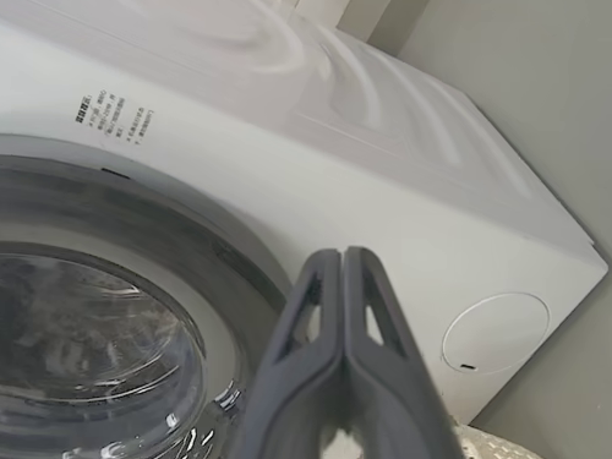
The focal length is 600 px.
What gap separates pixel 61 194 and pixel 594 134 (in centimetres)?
52.0

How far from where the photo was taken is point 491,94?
0.80 metres

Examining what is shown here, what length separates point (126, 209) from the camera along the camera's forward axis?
1.247 feet

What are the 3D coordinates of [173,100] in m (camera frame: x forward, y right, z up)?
(0.379, -0.085, 0.082)

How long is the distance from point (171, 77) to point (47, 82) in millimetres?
75

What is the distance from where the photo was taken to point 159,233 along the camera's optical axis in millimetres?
390

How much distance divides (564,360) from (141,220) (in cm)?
42.3

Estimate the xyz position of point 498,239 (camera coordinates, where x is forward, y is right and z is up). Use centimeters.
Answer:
(47.7, 15.3, -0.8)

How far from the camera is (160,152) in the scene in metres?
0.39

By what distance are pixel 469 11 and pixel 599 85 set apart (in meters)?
0.35

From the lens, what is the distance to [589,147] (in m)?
0.61

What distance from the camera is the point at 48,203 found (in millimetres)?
364

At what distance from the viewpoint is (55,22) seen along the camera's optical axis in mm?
367

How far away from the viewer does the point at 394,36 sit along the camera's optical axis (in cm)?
108.6

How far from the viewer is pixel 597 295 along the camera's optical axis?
0.56 m

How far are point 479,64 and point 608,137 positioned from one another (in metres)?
0.30

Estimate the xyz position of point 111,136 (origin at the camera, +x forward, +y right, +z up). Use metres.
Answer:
(0.383, -0.124, 0.060)

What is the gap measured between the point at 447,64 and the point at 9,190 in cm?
75.3
